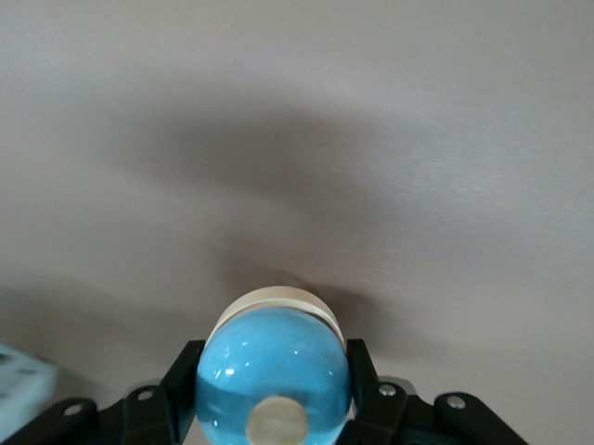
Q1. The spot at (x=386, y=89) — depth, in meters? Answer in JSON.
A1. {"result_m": 0.149}

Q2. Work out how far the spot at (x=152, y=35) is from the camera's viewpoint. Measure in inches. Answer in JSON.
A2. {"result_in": 5.9}

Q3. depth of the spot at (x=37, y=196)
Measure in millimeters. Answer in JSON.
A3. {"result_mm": 167}

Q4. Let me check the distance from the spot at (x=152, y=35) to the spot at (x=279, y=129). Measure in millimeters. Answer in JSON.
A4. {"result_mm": 66}

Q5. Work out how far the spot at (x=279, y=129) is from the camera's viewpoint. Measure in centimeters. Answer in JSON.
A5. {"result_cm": 15.5}

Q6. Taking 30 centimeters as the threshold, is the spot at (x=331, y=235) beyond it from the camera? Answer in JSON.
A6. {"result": false}

